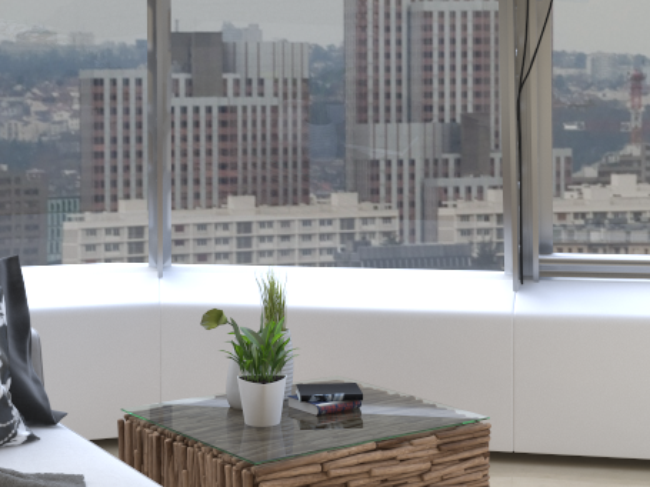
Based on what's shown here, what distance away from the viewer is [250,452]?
3951 mm

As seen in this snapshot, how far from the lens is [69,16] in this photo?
5.54 metres

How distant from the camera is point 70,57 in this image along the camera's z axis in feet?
18.4

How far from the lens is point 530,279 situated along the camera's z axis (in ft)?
18.4

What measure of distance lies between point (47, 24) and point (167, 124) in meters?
0.72

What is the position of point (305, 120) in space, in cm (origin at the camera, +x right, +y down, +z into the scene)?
(-9, -56, 573)

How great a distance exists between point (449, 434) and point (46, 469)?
4.45 ft

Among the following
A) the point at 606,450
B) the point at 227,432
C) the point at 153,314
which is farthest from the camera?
the point at 153,314

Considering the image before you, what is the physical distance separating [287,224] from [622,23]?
1.78 m

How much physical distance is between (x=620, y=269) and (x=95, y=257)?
2.43 metres

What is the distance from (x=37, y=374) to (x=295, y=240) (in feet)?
5.66

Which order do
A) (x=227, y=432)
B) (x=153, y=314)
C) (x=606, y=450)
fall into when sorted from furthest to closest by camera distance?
(x=153, y=314), (x=606, y=450), (x=227, y=432)

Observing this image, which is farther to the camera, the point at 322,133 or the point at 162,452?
the point at 322,133

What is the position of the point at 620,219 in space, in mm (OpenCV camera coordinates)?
(1305, -109, 5607)

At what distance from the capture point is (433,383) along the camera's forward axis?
17.7 ft

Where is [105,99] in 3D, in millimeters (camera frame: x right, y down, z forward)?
(-1005, -659, 5747)

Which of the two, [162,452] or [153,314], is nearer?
[162,452]

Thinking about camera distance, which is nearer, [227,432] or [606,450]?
[227,432]

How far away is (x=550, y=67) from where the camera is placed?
5.37 meters

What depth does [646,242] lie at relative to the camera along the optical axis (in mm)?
5624

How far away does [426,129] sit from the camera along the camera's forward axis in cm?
563

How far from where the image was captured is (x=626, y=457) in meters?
5.26

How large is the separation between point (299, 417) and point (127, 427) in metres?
0.61
